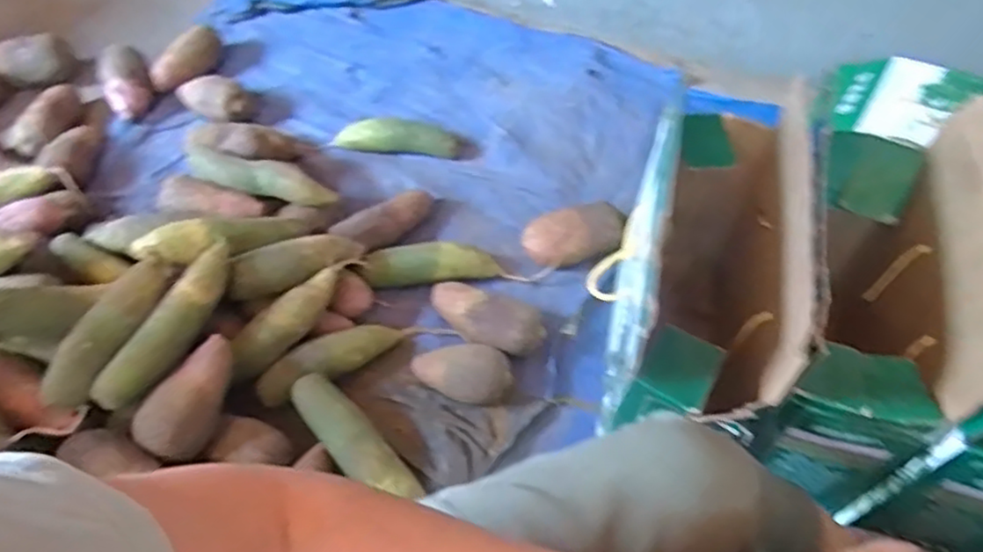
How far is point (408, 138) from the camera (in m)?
1.104
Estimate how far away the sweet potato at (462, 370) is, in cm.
85.6
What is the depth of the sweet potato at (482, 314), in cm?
90.5
